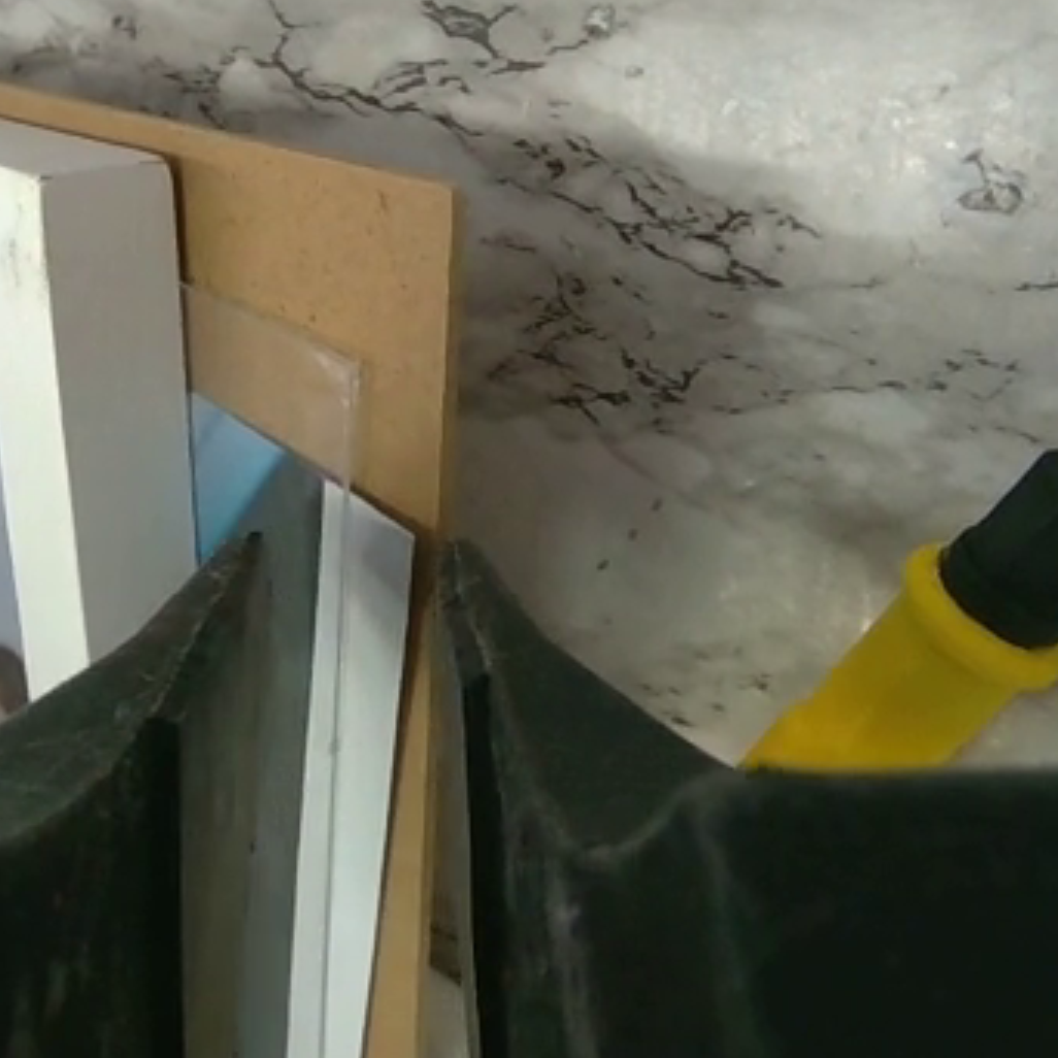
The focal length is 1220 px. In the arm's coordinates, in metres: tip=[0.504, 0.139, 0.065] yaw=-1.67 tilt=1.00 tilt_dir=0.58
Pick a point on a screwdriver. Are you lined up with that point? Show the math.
Screwdriver: at (976, 629)
Going straight down, the gripper lands at: (378, 555)
Error right in the picture ≈ 0.063 m
Error up in the picture ≈ -0.001 m
Picture right, in the arm's axes = (cos(yaw), sin(yaw)) = (cos(-1.67), sin(-1.67)) = (-0.099, -0.995)
Picture up, in the arm's axes = (-sin(yaw), cos(yaw)) = (0.995, -0.099)
Move = error right × picture right + error up × picture up = 0.063 × (-0.099, -0.995) + (-0.001) × (0.995, -0.099) = (-0.007, -0.063) m
New position = tip + move = (0.504, 0.139) + (-0.007, -0.063) = (0.497, 0.076) m
Distance to move = √((-0.007)² + (-0.063)²) = 0.063 m
Lined up (within 0.02 m)? 0.063 ≥ 0.02, so no
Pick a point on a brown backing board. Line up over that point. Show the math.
Brown backing board: at (335, 249)
Going straight down, the gripper lands at: (378, 555)
Error right in the picture ≈ -0.003 m
Error up in the picture ≈ 0.039 m
Picture right, in the arm's axes = (cos(yaw), sin(yaw)) = (cos(-1.67), sin(-1.67)) = (-0.099, -0.995)
Picture up, in the arm's axes = (-sin(yaw), cos(yaw)) = (0.995, -0.099)
Move = error right × picture right + error up × picture up = -0.003 × (-0.099, -0.995) + 0.039 × (0.995, -0.099) = (0.039, -0.001) m
New position = tip + move = (0.504, 0.139) + (0.039, -0.001) = (0.543, 0.138) m
Distance to move = √(0.039² + (-0.001)²) = 0.039 m
Already lined up (within 0.02 m)? 0.039 ≥ 0.02, so no
